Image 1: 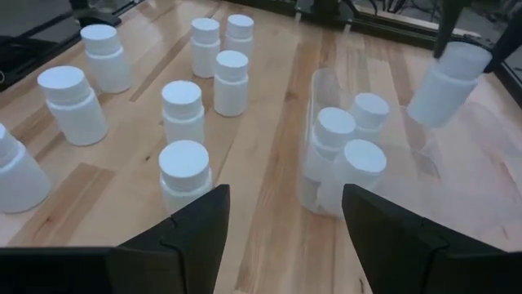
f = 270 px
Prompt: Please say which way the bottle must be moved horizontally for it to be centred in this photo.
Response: right

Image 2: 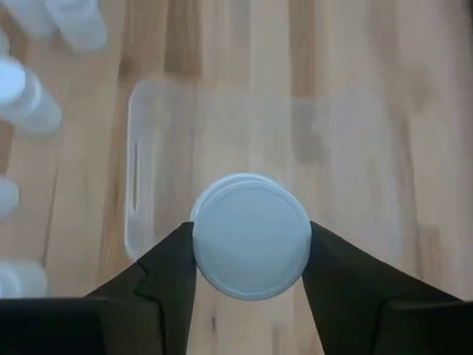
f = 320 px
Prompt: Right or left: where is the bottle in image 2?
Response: left

